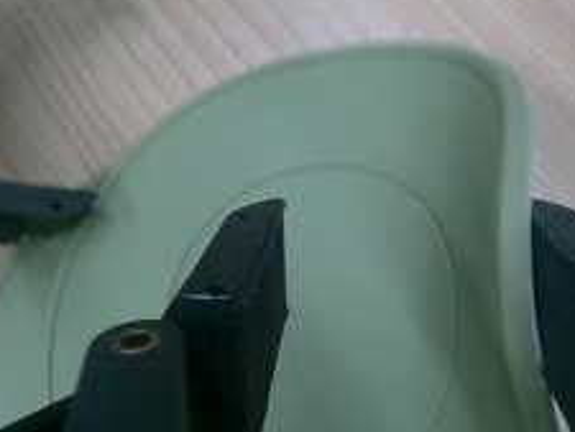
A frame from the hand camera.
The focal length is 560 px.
Operator: Camera distance of the point at [325, 285] in centimeters? Format: JSON
Robot: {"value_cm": 14.5}
Operator: Tell me by how much the spot at pixel [489, 19] is farther from the camera than the spot at pixel [297, 282]. (Unit: centimeters) Format: JSON
Robot: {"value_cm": 2.7}
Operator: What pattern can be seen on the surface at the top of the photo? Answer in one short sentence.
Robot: It has a light wood grain pattern with fine streaks.
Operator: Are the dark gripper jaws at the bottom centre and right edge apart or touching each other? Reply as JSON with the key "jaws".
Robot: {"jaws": "apart"}
Operator: nearer the camera? the spot at pixel [328, 430] or the spot at pixel [527, 356]
Format: JSON
Robot: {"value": "spot at pixel [527, 356]"}
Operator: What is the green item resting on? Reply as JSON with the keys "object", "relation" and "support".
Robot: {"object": "green item", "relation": "on", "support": "wooden surface"}
